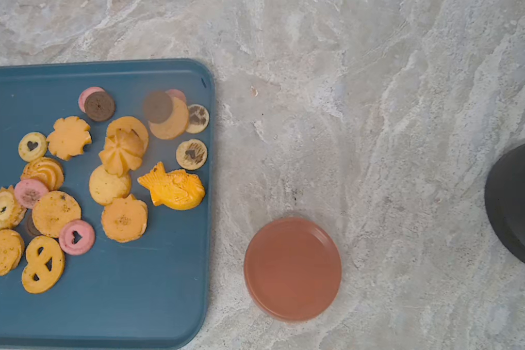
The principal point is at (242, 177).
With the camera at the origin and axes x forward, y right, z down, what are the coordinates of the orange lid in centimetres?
[29.9, 5.1, 5.0]
